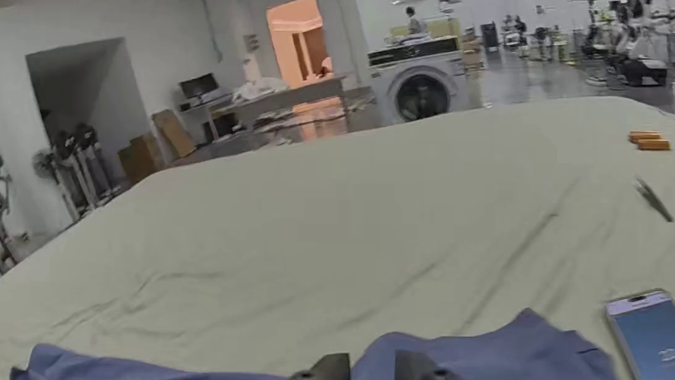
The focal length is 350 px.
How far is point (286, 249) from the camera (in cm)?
54.5
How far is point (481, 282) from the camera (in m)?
0.377
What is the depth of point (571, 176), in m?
0.552
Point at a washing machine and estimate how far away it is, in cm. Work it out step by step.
Position in the image: (418, 79)
Endpoints: (373, 88), (464, 68)
Apparent size = sqrt((464 - 373)**2 + (88 - 68)**2) = 93 px
True size ~ 59.6 cm
Distance = focal length * true size / apparent size = 350 * 59.6 / 93 = 224.3 cm
